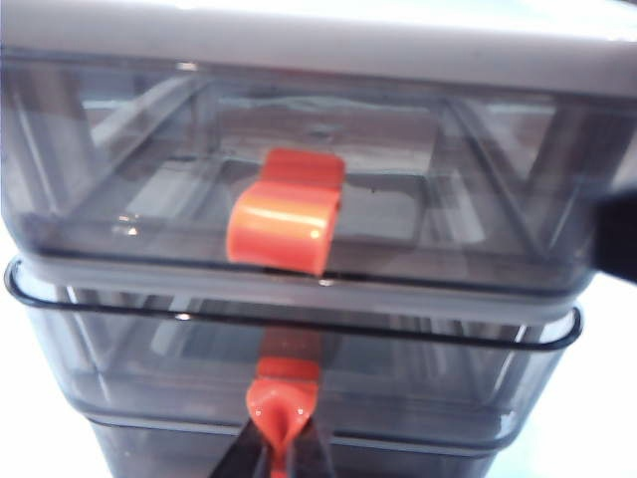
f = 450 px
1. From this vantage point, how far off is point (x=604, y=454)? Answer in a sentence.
Along the camera's viewing axis, point (x=604, y=454) is 7.4 inches out.
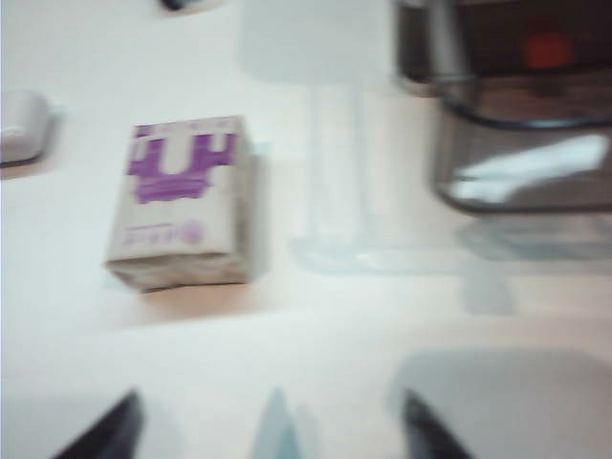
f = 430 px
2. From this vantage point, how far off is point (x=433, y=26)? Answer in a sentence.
Along the camera's viewing axis, point (x=433, y=26) is 7.8 inches out.
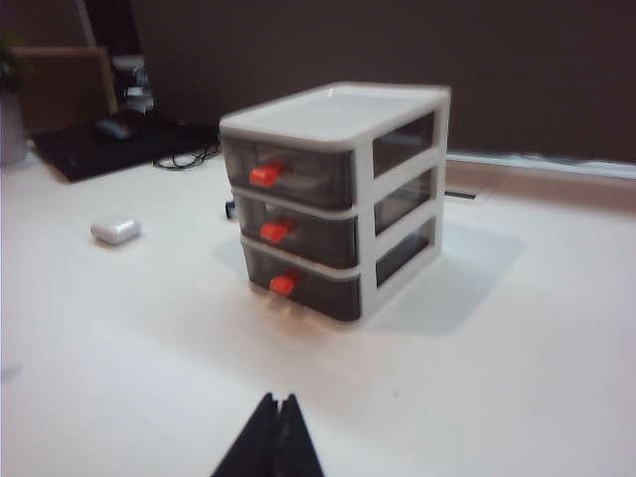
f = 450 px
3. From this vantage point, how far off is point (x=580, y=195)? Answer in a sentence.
Along the camera's viewing axis, point (x=580, y=195) is 21.7 inches out.
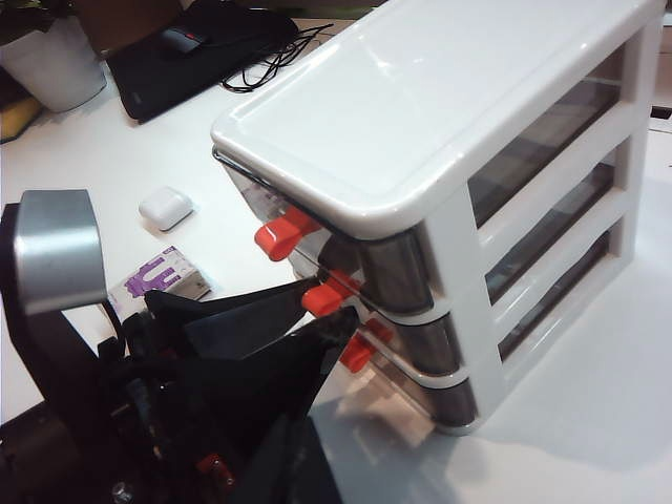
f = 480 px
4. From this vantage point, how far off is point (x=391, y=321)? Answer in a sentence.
Along the camera's viewing axis, point (x=391, y=321) is 7.2 inches out.
